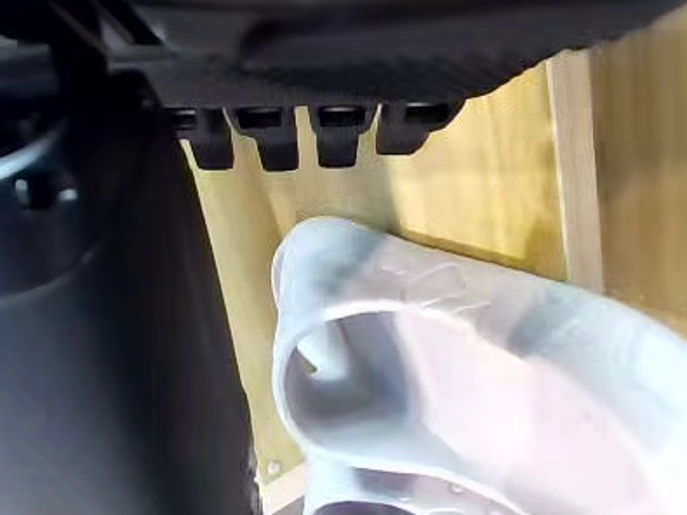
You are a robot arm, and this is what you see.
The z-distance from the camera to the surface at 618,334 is 15 centimetres.
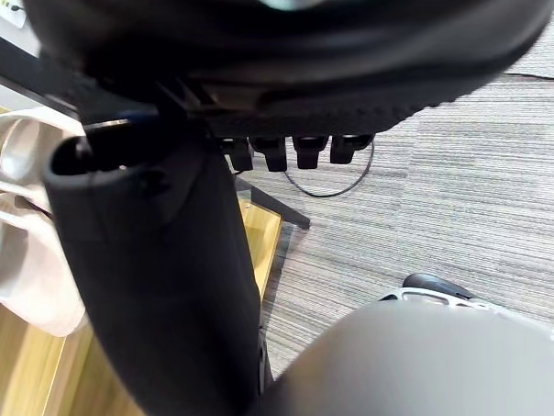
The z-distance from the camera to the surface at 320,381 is 7 centimetres.
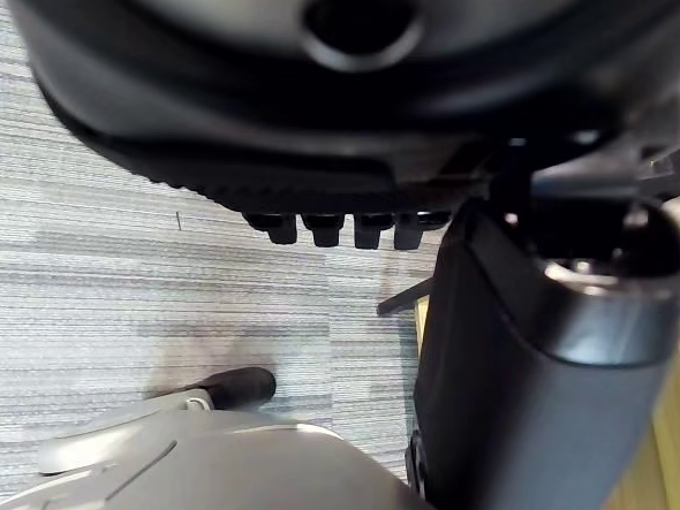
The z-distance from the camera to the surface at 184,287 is 53 centimetres.
